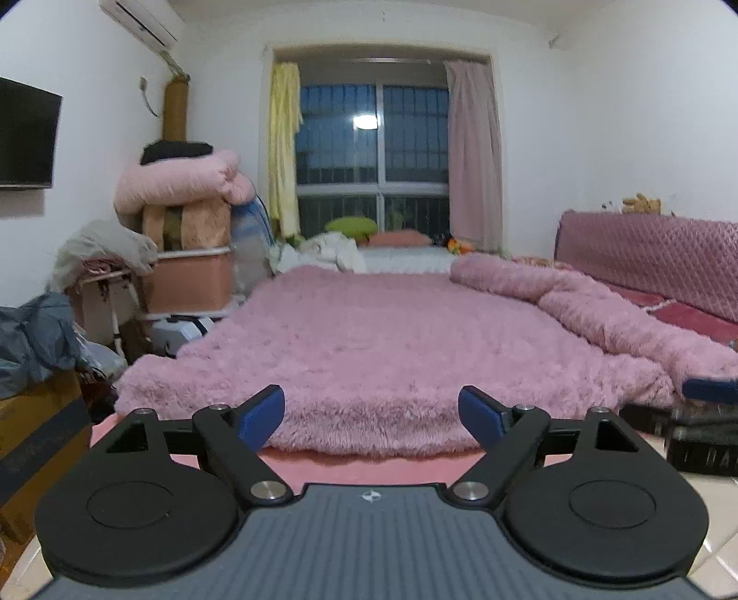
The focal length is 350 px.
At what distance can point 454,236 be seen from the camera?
2.36 meters

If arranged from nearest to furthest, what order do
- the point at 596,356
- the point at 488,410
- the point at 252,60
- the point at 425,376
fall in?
the point at 488,410, the point at 425,376, the point at 596,356, the point at 252,60

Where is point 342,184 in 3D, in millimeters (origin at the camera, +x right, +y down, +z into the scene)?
(-233, -1075, 2860)

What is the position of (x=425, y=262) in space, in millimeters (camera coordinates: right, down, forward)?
(379, -310, 2306)

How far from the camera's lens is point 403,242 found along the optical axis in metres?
2.59

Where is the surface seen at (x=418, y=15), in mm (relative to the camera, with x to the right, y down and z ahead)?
(378, -2234, 1907)

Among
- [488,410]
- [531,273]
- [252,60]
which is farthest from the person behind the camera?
[252,60]

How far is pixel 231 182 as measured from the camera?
1.84m

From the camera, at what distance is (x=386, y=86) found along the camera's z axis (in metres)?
2.67

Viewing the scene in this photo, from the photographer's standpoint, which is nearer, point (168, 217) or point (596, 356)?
point (596, 356)

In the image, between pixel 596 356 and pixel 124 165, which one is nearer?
pixel 596 356

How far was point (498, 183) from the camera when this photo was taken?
2201 mm

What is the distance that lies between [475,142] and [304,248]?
141.6cm

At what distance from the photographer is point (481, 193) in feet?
7.16

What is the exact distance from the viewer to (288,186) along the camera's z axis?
224.1cm

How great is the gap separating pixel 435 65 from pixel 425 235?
150.0cm

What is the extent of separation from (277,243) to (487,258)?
1.44 metres

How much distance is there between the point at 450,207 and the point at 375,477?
2150 mm

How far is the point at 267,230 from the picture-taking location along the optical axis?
2.21 m

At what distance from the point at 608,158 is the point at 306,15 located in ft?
8.23

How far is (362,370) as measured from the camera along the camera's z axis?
0.71 m

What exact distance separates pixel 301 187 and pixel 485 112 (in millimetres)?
1646

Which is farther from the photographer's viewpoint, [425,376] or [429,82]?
[429,82]
